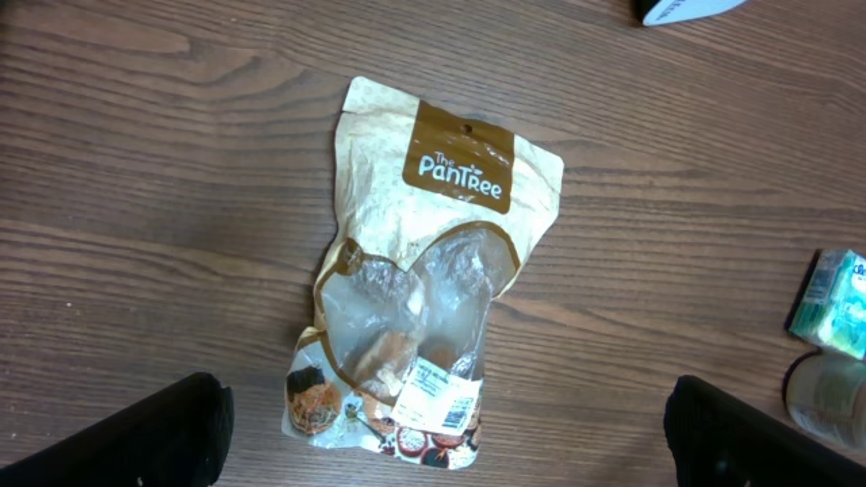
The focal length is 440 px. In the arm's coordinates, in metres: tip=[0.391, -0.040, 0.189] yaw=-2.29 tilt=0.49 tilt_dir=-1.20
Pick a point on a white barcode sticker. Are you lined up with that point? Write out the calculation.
White barcode sticker: pixel (435, 406)
Spot straight below the gripper: (364, 293)
Gap right in the image ≈ 0.041 m
Gap up in the image ≈ -0.069 m
Image right, in the arm's axes = (cos(yaw), sin(yaw)) = (cos(-2.29), sin(-2.29)) = (-0.659, -0.752)
Image up, in the arm's axes = (-sin(yaw), cos(yaw)) = (0.752, -0.659)
Move = gap right × image right + gap up × image up = 0.041 × (-0.659, -0.752) + (-0.069) × (0.752, -0.659) = (-0.079, 0.015) m
New position = tip + move = (0.391, -0.040) + (-0.079, 0.015) = (0.312, -0.025) m
Distance to move = √((-0.079)² + 0.015²) = 0.080 m
Lined up (within 0.02 m)? 0.080 ≥ 0.02, so no
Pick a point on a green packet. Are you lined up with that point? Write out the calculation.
Green packet: pixel (828, 323)
Spot straight below the gripper: (364, 293)
Gap right in the image ≈ 0.359 m
Gap up in the image ≈ -0.033 m
Image right, in the arm's axes = (cos(yaw), sin(yaw)) = (cos(-2.29), sin(-2.29)) = (-0.659, -0.752)
Image up, in the arm's axes = (-sin(yaw), cos(yaw)) = (0.752, -0.659)
Move = gap right × image right + gap up × image up = 0.359 × (-0.659, -0.752) + (-0.033) × (0.752, -0.659) = (-0.261, -0.248) m
New position = tip + move = (0.391, -0.040) + (-0.261, -0.248) = (0.130, -0.288) m
Distance to move = √((-0.261)² + (-0.248)²) = 0.360 m
Lined up (within 0.02 m)? 0.360 ≥ 0.02, so no
